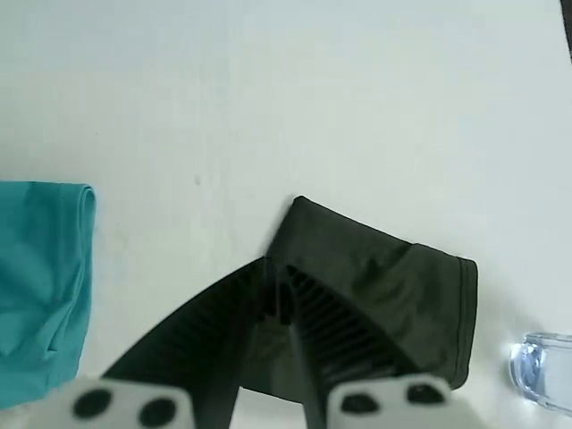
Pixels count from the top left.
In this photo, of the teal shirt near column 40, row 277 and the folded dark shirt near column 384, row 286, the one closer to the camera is the teal shirt.
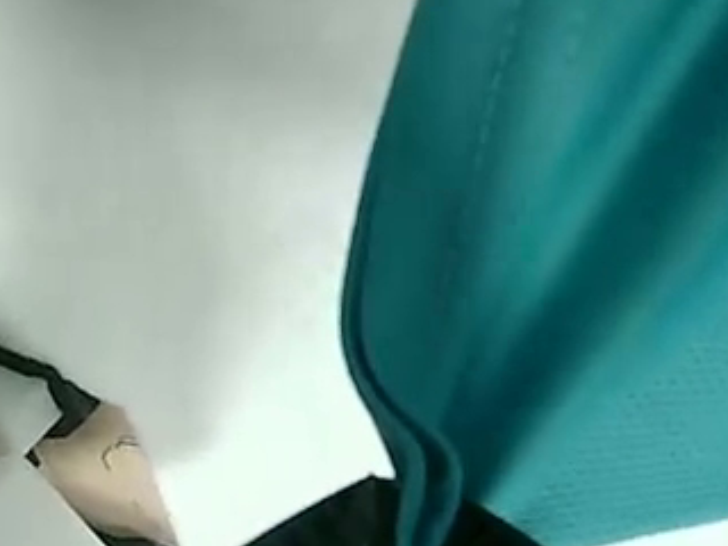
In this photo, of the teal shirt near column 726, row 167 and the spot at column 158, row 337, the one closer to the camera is the teal shirt near column 726, row 167.
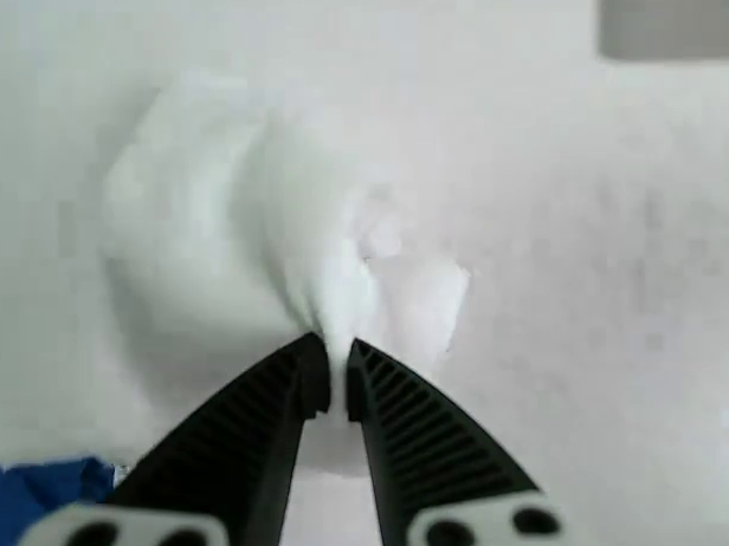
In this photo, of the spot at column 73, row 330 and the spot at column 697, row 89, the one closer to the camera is the spot at column 697, row 89.
